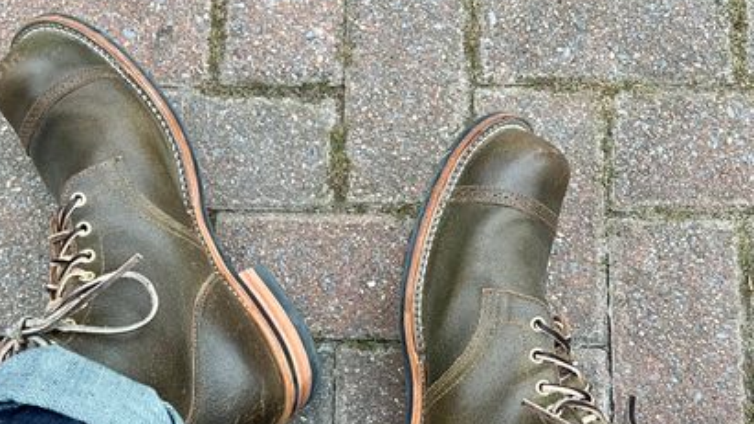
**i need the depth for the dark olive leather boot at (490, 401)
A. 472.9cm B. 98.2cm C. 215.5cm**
B. 98.2cm

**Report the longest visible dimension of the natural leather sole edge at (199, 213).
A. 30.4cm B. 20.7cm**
A. 30.4cm

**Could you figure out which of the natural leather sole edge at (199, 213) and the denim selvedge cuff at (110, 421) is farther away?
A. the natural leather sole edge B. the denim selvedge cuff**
A. the natural leather sole edge

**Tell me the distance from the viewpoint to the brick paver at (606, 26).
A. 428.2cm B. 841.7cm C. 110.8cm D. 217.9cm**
C. 110.8cm

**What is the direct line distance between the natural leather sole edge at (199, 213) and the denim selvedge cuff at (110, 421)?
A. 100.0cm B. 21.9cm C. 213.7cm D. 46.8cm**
B. 21.9cm

